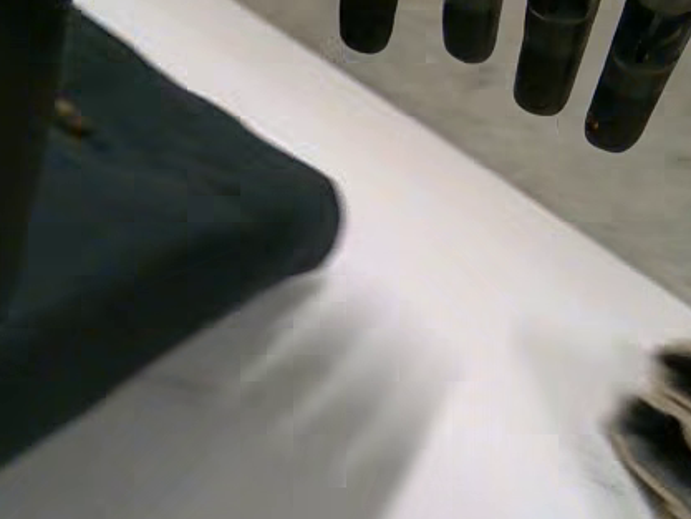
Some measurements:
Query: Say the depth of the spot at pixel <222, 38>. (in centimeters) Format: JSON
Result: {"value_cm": 56.7}
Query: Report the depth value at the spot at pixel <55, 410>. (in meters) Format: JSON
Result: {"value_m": 0.187}
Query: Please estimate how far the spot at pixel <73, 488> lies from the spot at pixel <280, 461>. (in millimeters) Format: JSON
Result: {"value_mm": 69}
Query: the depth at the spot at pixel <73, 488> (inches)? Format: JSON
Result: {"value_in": 6.9}
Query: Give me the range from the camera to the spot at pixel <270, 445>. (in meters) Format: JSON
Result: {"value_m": 0.222}
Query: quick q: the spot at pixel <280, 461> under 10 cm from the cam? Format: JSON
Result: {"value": false}
